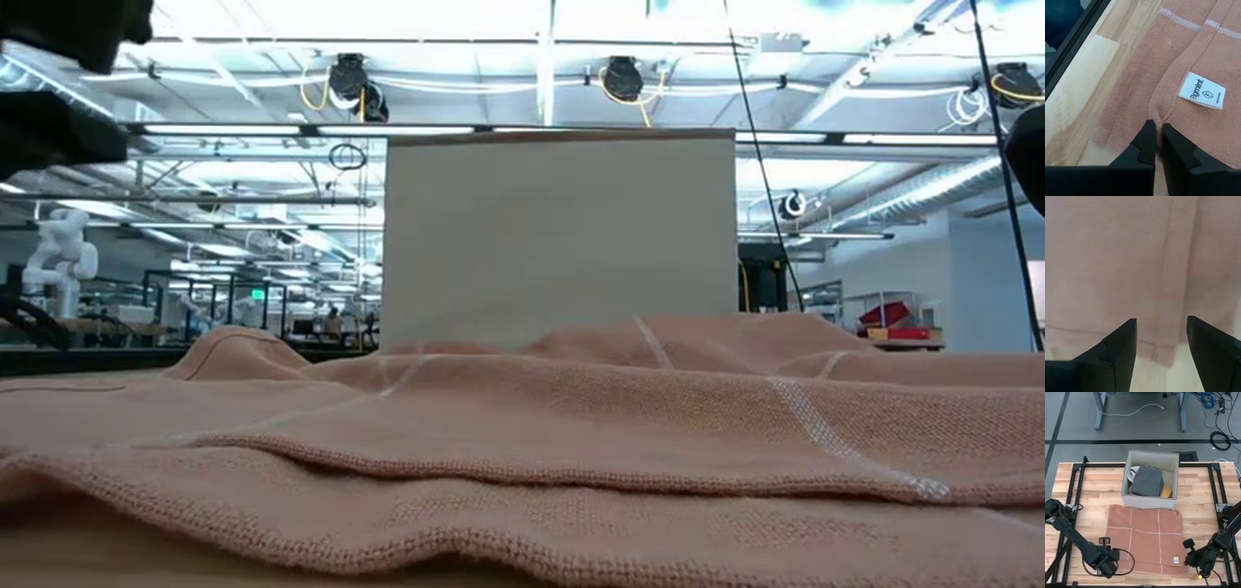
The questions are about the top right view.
(1) How wide must the gripper open to fit around the white label located at (1202, 91)? Tell me briefly.
Solution: 34 mm
